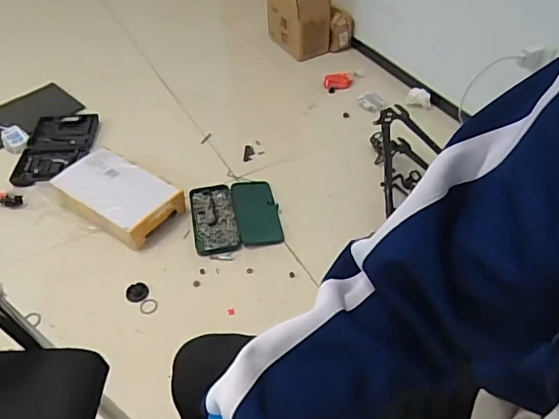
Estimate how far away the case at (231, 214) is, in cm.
144.1
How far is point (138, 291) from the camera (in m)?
1.257
